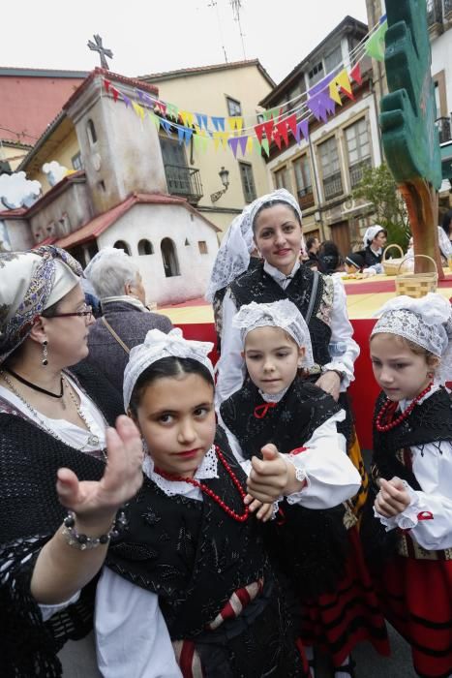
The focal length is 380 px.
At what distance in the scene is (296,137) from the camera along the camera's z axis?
5.73 m

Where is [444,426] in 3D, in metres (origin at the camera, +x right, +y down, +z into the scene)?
(0.81, 0.32, 1.40)

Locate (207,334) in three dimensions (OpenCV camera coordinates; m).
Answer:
(-0.19, -0.04, 3.85)

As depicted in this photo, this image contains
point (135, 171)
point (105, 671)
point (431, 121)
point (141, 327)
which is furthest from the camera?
point (135, 171)

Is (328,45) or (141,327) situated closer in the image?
(141,327)

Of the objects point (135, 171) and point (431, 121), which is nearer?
point (431, 121)

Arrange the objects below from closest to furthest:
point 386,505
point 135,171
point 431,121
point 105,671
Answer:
point 105,671, point 386,505, point 431,121, point 135,171

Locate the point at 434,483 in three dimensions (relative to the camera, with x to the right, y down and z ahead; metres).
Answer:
(0.74, 0.52, 1.35)

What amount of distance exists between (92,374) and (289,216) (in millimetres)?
1263

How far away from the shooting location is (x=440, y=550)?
4.65 ft

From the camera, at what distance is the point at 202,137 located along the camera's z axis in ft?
21.6

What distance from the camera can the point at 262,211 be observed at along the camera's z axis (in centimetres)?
201

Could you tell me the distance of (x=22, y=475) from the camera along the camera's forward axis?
1.04 metres

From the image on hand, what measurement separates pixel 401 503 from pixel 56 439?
3.69 ft

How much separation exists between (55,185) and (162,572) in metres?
12.5

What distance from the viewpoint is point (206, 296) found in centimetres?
282

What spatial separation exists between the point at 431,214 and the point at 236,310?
2167 millimetres

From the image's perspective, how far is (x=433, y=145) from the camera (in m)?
3.55

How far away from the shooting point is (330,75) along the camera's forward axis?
15.4 ft

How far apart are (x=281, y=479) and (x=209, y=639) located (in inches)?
22.0

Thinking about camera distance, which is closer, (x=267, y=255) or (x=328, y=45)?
(x=267, y=255)

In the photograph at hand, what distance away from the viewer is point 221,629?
1.16m

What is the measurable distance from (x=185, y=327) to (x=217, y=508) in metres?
3.15
